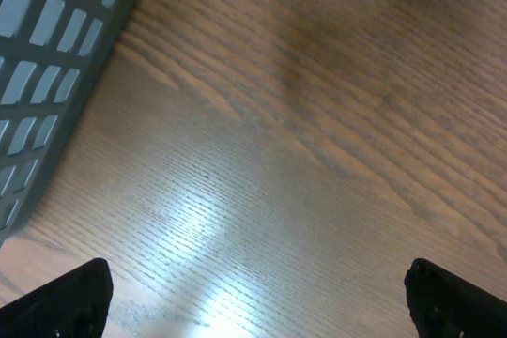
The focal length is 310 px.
Input: In the wrist cam, what up/down offset separates the end effector's pointing axis from the grey slatted plastic basket seen at column 33, row 45?
Output: up 61 mm
Input: gripper to the grey slatted plastic basket seen at column 33, row 45: go left or go right?
Output: left
Input: After a 50 mm push forward along its pointing axis, is the end effector still shy of the grey slatted plastic basket seen at column 33, row 45?
Output: yes
